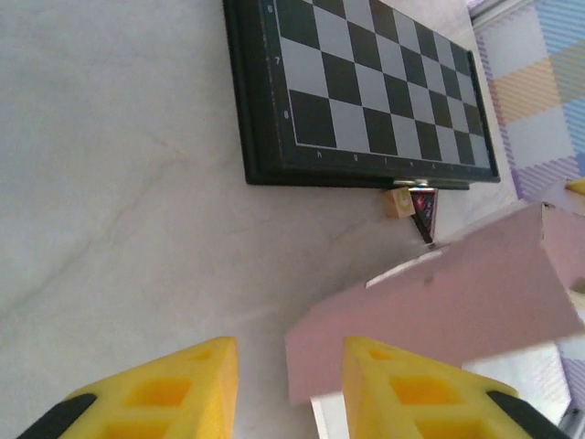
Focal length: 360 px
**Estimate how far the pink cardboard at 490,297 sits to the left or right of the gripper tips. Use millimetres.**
right 76 mm

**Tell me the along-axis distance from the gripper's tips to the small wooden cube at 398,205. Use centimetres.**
25.6 cm

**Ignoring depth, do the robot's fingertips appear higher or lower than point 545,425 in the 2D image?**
higher

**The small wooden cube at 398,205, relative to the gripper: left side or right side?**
right

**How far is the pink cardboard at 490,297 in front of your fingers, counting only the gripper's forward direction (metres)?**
0.039 m

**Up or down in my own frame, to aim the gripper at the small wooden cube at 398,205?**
down

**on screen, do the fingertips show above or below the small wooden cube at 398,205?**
below

